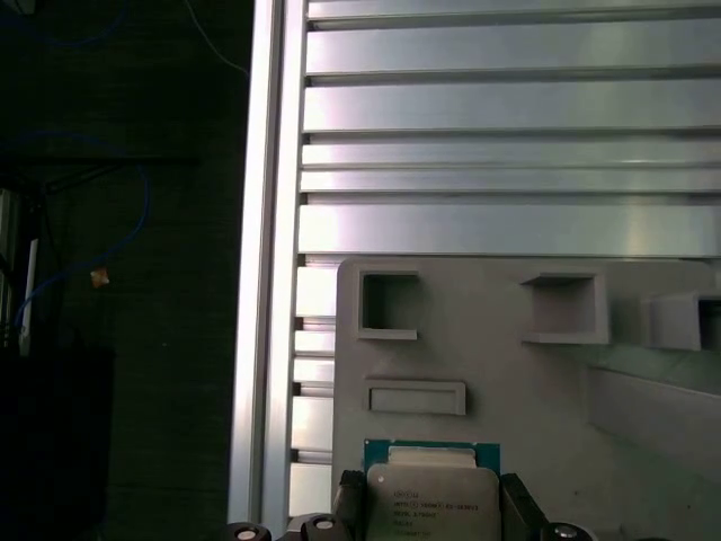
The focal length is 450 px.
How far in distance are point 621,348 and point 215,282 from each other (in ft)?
3.43

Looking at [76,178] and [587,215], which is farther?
[76,178]

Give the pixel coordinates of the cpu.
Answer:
[434, 500]

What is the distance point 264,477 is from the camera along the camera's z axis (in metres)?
0.27

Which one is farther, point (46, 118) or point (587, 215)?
point (46, 118)

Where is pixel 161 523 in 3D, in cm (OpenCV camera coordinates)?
(-49.5, 61.5, 109.4)

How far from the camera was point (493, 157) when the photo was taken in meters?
0.28

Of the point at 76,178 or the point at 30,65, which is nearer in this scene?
the point at 76,178

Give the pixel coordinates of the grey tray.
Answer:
(507,373)

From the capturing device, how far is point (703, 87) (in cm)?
26.8

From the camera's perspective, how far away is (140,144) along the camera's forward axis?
121.1 cm

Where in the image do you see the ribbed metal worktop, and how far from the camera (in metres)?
[507, 113], 0.278 metres

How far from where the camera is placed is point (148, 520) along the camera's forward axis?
1099 millimetres

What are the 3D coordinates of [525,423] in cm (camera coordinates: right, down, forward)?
(9.3, 8.4, 25.2)

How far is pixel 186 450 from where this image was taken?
1.11 meters

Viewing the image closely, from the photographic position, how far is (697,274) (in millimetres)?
254

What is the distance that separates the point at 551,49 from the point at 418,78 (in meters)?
0.09

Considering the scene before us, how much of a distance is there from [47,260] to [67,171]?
245 millimetres

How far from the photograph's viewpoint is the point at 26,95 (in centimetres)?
125.9

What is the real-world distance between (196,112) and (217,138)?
9.9cm
